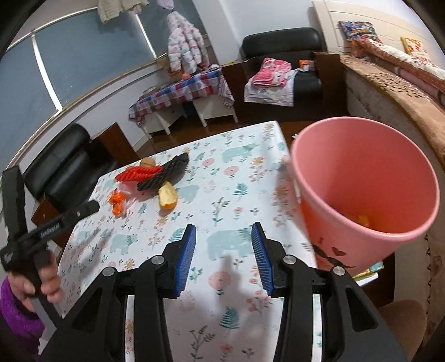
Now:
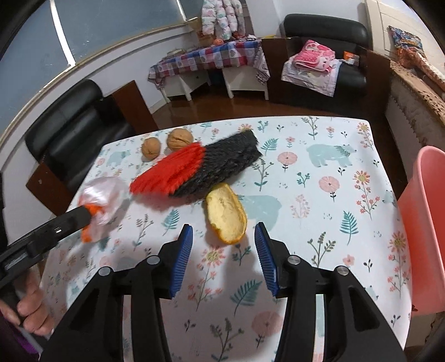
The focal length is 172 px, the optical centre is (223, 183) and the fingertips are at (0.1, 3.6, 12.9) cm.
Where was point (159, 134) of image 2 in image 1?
[136, 163]
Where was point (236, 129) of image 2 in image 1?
[181, 152]
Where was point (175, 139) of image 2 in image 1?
[143, 164]
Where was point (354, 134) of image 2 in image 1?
[260, 134]
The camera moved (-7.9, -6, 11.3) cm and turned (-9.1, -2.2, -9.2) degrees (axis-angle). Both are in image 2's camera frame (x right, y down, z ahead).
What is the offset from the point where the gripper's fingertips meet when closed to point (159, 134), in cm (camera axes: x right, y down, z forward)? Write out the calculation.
Same point in image 1: (136, 163)
Lens distortion: too large to triangulate
Depth by eye ≈ 27.6 cm
Right of the camera ≈ -11.2 cm
Down from the camera ≈ -8.6 cm
From the fingertips = (right, down, depth) − fingertips = (-11.2, -8.6, 27.6) − (0.1, 3.6, 12.9) = (-11.3, -12.2, 14.7) cm
Between the fingers? no
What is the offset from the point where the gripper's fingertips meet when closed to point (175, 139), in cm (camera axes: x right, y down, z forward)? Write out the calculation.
Same point in image 1: (143, 164)
Lens distortion: too large to triangulate
Depth by eye ≈ 21.7 cm
Right of the camera ≈ -6.3 cm
Down from the camera ≈ -5.9 cm
From the fingertips = (right, down, depth) − fingertips = (-6.3, -5.9, 21.7) − (0.1, 3.6, 12.9) = (-6.4, -9.5, 8.8) cm
Between the fingers? no
